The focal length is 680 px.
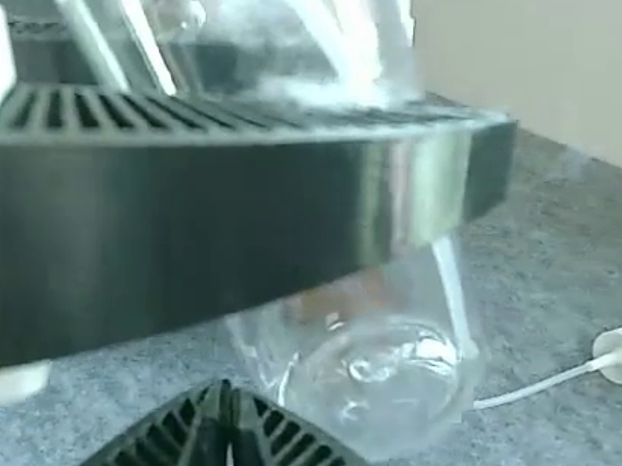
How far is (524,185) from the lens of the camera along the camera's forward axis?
0.422m

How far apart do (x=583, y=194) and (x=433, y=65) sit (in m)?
0.155

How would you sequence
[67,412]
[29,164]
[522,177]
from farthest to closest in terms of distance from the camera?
[522,177] → [67,412] → [29,164]

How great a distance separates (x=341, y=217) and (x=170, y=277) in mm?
17

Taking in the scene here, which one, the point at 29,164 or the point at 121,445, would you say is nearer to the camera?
the point at 29,164

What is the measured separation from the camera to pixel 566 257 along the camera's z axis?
14.30 inches

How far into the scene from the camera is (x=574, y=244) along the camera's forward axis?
14.77 inches

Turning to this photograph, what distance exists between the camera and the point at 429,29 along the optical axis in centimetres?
50.3

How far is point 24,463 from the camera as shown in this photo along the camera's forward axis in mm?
227

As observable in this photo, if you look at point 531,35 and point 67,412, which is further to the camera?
point 531,35

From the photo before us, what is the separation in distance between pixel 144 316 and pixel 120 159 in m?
0.014

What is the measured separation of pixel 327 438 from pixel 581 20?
401 millimetres

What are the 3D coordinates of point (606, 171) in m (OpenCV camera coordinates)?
(0.187, -0.039, 0.446)

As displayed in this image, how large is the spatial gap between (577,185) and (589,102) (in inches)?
2.40

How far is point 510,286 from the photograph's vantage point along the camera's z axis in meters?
0.338

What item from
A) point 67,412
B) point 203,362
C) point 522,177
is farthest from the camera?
point 522,177

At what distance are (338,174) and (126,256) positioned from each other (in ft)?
0.069

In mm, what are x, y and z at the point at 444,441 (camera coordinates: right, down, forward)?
(50, 78, 255)

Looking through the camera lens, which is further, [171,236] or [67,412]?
[67,412]

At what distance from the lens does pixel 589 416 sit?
27.4 centimetres

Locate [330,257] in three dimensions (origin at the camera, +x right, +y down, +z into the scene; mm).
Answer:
(2, 2, 65)

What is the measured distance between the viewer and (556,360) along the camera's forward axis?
0.978 ft

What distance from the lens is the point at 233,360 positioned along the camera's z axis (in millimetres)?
277
